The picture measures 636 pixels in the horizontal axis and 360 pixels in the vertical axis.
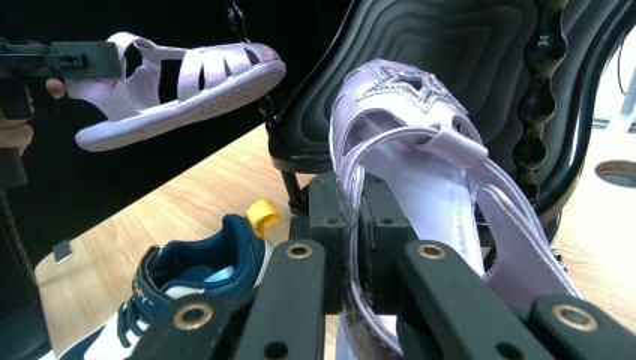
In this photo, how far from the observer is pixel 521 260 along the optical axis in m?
0.10

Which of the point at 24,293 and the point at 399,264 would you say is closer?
the point at 399,264

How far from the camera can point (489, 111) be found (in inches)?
9.95

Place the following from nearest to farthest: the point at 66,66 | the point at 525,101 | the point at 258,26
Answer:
the point at 525,101 < the point at 66,66 < the point at 258,26

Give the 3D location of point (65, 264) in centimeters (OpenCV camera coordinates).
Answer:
(-34.5, 11.6, 44.2)

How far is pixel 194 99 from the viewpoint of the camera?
9.54 inches

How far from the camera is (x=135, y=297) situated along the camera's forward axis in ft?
0.81

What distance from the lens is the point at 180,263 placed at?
0.925ft

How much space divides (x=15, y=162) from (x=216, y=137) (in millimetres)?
934

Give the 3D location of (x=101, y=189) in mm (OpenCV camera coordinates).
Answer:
(-661, 28, 992)

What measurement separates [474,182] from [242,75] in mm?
180

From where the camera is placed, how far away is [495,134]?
23.9 centimetres

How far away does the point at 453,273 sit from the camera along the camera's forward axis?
0.06 meters

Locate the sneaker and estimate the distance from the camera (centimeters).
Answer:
(186, 285), 23.8 centimeters

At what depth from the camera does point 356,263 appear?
85mm

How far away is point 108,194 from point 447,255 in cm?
115.7

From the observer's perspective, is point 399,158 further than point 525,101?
No

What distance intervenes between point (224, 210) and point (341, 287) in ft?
1.31
